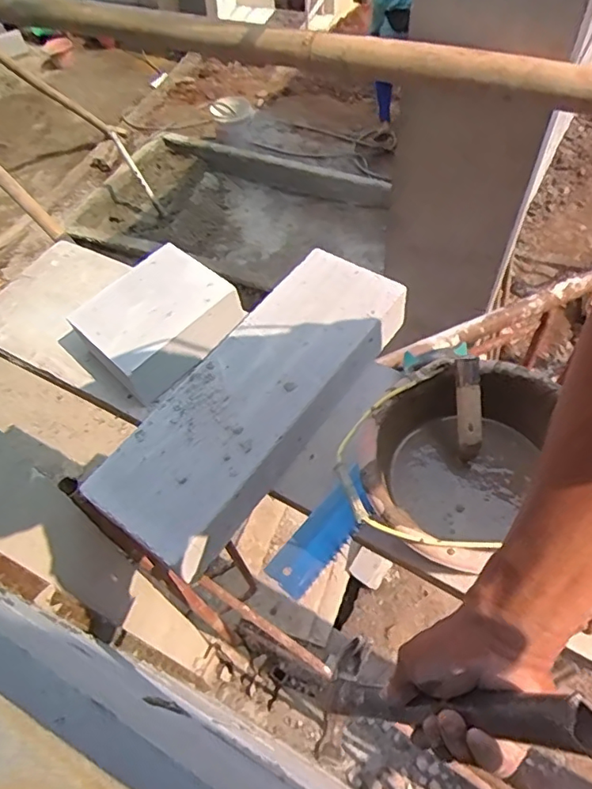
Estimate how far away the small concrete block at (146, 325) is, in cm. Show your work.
Edges: (105, 367), (213, 271)
Actual size ≈ 26.6 cm
Size in pixels = √((213 − 105)² + (367 − 271)²) = 144 px
Focal length ≈ 540 px
Depth = focal length × actual size / size in pixels = 540 × 26.6 / 144 = 99.8 cm
